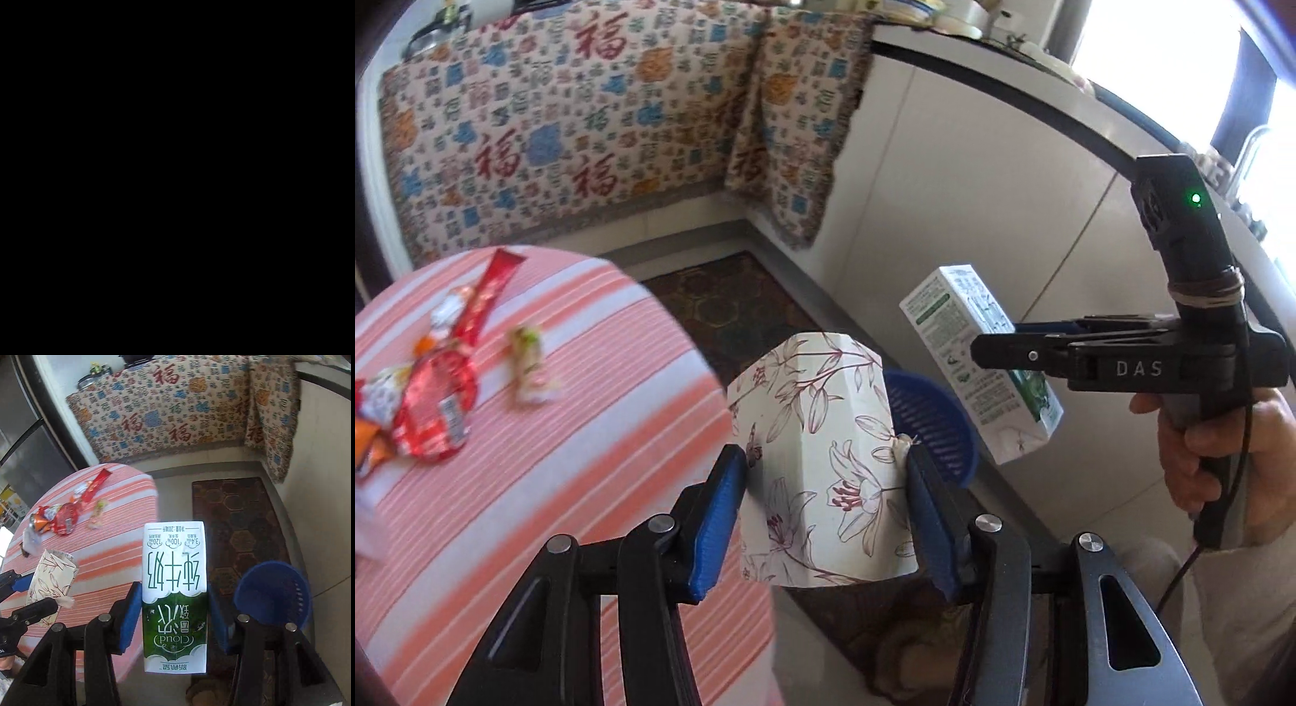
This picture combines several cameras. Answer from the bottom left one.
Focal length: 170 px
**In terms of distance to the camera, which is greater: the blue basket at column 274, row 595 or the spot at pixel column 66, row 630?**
The blue basket at column 274, row 595

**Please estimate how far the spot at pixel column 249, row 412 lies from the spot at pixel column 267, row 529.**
Around 0.672 metres

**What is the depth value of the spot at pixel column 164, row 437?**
Around 0.878 metres

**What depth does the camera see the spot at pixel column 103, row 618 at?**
Around 0.069 metres

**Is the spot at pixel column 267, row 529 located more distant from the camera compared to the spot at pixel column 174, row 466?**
Nope

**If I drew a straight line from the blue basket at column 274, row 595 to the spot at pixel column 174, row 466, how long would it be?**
Around 0.968 metres

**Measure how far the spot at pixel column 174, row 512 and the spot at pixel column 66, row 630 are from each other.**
Around 0.952 metres

